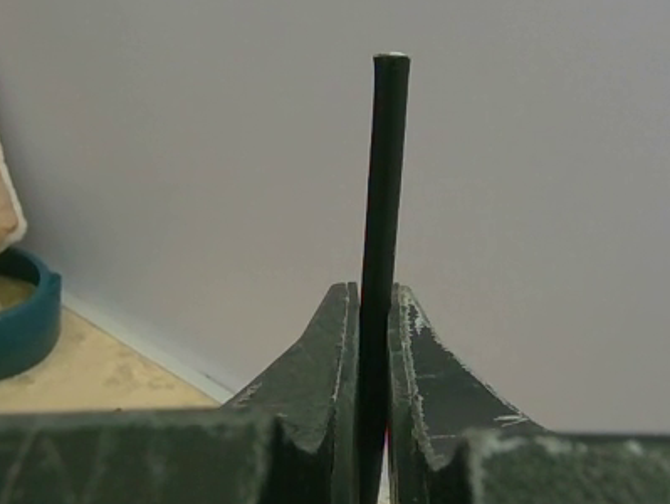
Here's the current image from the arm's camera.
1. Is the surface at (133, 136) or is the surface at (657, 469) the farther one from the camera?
The more distant is the surface at (133, 136).
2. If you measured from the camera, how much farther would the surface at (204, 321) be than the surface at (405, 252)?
Just about 147 mm.
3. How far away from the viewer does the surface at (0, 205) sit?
It's about 720 mm away.
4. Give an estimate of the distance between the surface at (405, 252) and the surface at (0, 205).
My estimate is 432 mm.
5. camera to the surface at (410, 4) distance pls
Around 536 mm.
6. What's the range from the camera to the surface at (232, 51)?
Looks like 619 mm.
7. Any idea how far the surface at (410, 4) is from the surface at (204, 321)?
Approximately 441 mm.
